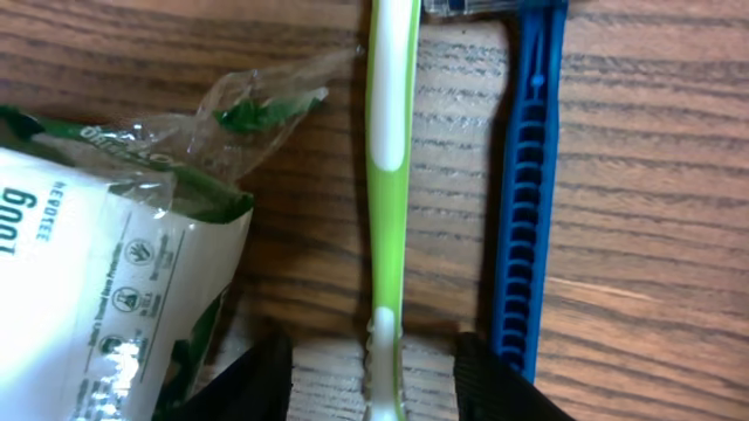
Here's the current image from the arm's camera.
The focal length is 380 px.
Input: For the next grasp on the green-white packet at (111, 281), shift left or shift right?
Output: To line up with the green-white packet at (111, 281), the gripper must shift left.
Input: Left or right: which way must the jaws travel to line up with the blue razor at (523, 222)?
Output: Relative to my fingers, the blue razor at (523, 222) is on my right.
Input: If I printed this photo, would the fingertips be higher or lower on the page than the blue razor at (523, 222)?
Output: The fingertips are lower in the photo.
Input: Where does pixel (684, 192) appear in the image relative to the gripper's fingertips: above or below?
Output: Pixel (684, 192) appears above the gripper's fingertips in the image.
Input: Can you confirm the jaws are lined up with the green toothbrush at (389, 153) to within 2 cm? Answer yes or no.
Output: No
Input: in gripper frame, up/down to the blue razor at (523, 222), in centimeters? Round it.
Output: To bring the jaws onto the blue razor at (523, 222) vertically in the wrist view, the gripper should travel 3 cm up.
